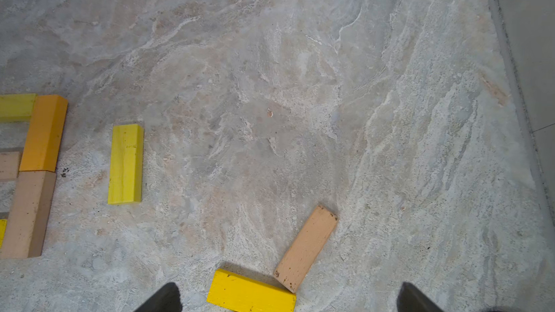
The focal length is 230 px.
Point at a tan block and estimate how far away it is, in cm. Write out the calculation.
Position in the image: (298, 259)
Edges: (294, 241), (317, 255)
Apparent size = √((317 - 294)² + (255 - 241)²) = 27 px
Actual size ≈ 2.9 cm
Distance from the camera = focal length × actual size / apparent size = 230 × 2.9 / 27 = 24.7 cm
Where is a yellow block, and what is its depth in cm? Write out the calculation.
Position in the image: (237, 293)
Edges: (211, 284), (293, 311)
Apparent size = √((293 - 211)² + (311 - 284)²) = 86 px
Actual size ≈ 9.1 cm
Distance from the camera = focal length × actual size / apparent size = 230 × 9.1 / 86 = 24.3 cm
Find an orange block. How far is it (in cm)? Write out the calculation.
Position in the image: (38, 155)
Edges: (37, 170), (52, 95)
Apparent size = √((52 - 37)² + (170 - 95)²) = 76 px
Actual size ≈ 9.1 cm
Distance from the camera = focal length × actual size / apparent size = 230 × 9.1 / 76 = 27.5 cm
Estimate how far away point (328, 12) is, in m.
0.346
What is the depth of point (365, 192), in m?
0.282
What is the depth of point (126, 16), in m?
0.338
